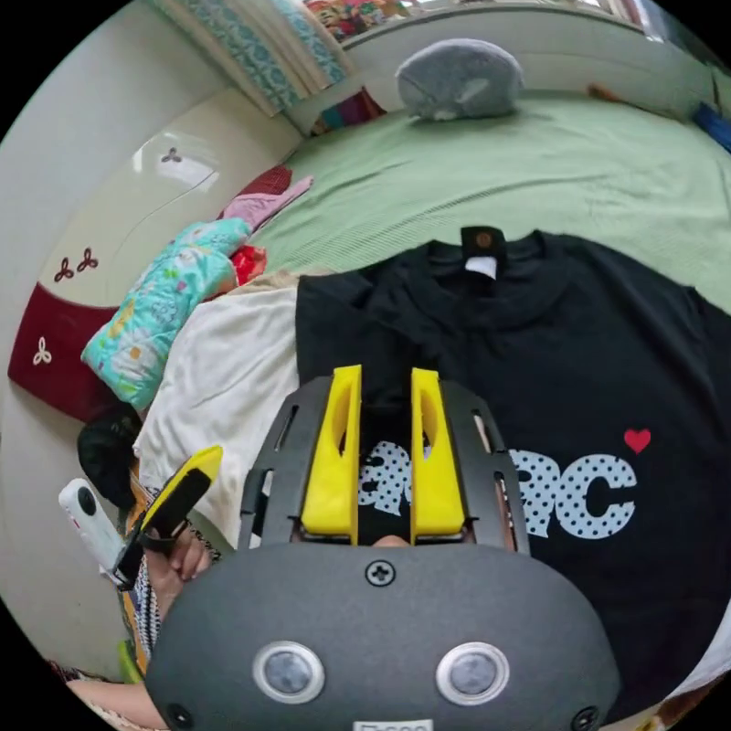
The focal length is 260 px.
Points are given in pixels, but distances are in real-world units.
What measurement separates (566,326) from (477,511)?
267mm

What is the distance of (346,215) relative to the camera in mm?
557

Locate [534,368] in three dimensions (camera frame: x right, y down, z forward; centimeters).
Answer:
(17.5, 0.1, 23.0)

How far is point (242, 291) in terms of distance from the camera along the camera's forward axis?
39.6 cm

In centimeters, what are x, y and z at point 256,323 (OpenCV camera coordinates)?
(-15.5, -5.9, 34.5)

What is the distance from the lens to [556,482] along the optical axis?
0.586 feet

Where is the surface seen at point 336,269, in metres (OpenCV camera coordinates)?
(-0.055, -0.179, 0.459)

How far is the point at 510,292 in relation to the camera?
0.879 feet

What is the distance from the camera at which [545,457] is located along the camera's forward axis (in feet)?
0.635

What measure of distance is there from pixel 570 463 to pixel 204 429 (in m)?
0.429

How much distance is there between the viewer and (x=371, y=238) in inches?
17.75

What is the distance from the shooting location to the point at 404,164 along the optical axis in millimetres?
563

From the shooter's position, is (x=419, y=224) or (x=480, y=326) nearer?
(x=480, y=326)

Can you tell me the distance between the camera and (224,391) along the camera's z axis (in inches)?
12.64

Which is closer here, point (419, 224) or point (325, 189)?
point (419, 224)

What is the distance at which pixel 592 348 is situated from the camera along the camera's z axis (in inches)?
7.92

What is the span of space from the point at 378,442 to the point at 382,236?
35.8cm

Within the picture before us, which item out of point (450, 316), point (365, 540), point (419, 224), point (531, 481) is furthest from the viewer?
point (419, 224)

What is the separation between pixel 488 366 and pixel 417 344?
0.089m

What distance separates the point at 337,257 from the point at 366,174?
0.372m

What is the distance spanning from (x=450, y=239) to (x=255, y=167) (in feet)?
4.096

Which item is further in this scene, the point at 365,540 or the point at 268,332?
the point at 268,332

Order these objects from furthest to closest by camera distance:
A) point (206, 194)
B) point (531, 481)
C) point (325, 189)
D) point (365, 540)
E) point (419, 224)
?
point (206, 194), point (325, 189), point (419, 224), point (365, 540), point (531, 481)
